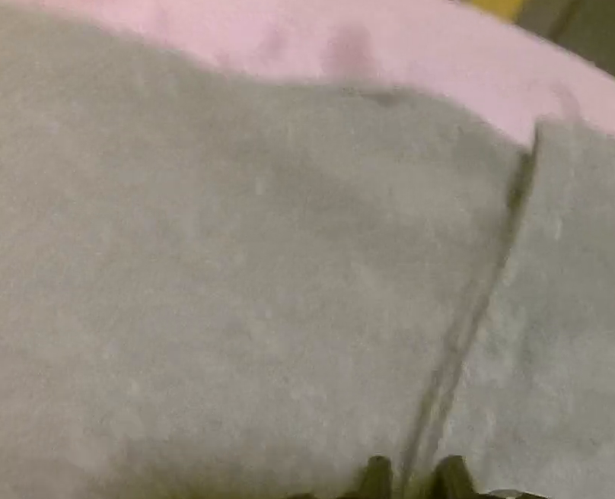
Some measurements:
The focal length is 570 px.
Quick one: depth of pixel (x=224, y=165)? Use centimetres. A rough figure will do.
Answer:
Maybe 21 centimetres.
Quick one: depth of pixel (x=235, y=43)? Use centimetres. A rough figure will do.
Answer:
Maybe 31 centimetres.
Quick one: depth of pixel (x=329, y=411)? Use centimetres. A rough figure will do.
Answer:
Maybe 16 centimetres.
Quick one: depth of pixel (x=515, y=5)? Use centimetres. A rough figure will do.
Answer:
Maybe 96 centimetres.
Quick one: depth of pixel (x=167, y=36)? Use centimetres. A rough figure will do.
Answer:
Maybe 30 centimetres.
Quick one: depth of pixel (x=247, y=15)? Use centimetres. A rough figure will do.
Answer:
Maybe 33 centimetres.
